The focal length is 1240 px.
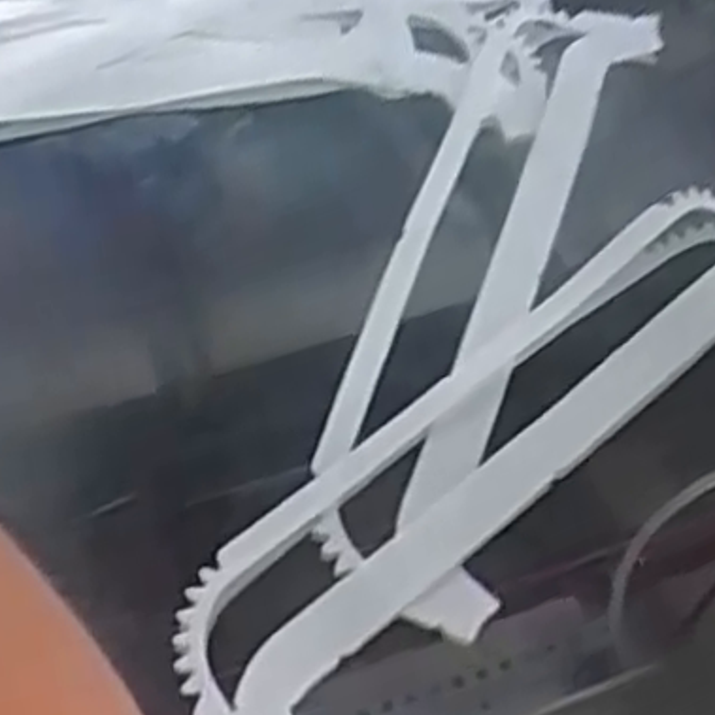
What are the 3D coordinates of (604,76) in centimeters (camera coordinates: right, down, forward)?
(6.9, -7.9, 35.4)

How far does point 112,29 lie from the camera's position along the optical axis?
1.149 ft

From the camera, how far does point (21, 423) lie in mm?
287

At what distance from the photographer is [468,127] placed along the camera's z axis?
0.34 m

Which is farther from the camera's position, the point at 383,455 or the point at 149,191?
the point at 149,191

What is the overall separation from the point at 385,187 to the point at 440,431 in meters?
0.07

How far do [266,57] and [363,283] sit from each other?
0.08m

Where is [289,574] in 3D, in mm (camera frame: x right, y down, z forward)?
(-15, 47, 268)

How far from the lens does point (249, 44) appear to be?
354 millimetres

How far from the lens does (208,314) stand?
303 millimetres

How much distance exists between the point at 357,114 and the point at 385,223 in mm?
42

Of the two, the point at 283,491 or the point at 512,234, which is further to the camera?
the point at 512,234

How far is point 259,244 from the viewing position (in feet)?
1.03

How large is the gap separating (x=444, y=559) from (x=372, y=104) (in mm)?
138

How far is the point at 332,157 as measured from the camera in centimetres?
33.4

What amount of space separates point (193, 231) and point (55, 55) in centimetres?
7.1

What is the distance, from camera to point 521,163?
1.097 feet

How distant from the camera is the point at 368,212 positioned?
321 mm

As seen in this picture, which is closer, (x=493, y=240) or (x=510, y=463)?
(x=510, y=463)

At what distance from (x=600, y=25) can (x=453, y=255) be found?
0.09m

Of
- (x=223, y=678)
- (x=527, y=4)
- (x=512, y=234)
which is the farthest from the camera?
(x=527, y=4)

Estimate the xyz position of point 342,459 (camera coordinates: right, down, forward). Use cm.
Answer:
(-0.3, 2.3, 28.3)

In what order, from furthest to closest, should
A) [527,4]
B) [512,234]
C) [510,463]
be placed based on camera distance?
[527,4] > [512,234] > [510,463]
